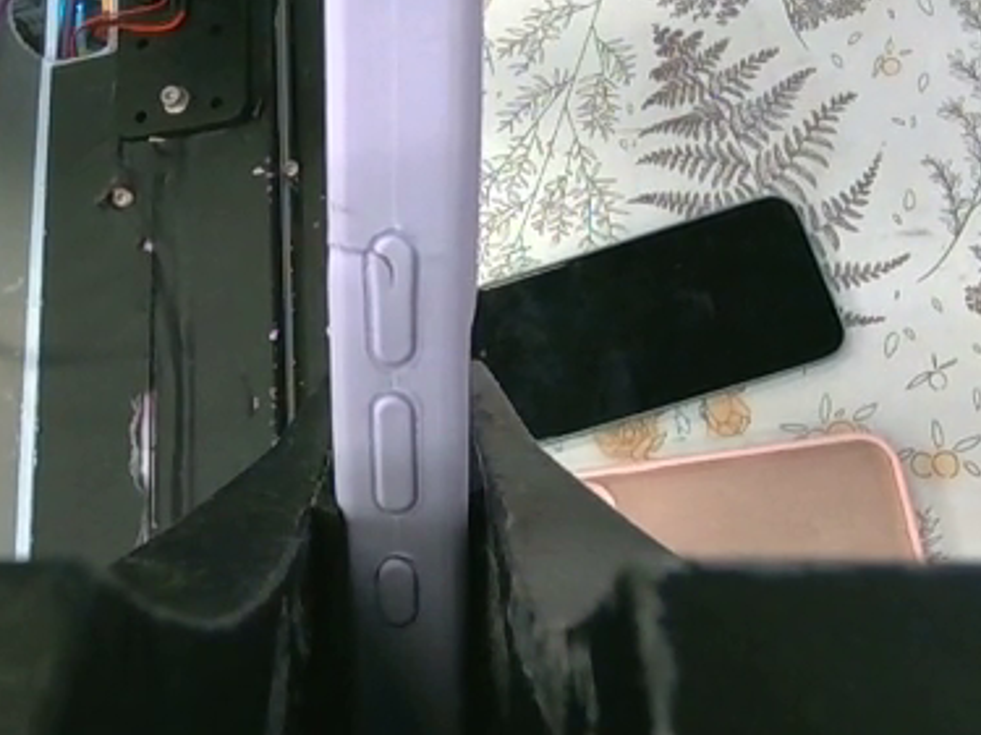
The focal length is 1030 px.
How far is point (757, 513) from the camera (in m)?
0.388
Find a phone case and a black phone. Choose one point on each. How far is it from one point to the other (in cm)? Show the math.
Phone case: pixel (814, 495), depth ≈ 38.5 cm
Black phone: pixel (710, 304), depth ≈ 41.0 cm
Offset in the image plane ≈ 7.8 cm
Depth offset = 41.0 - 38.5 = 2.5 cm
Straight-line distance = √(offset in the image plane² + depth offset²) = √(7.8² + 2.5²) = 8.2 cm
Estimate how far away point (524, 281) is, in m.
0.433
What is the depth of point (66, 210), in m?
0.505
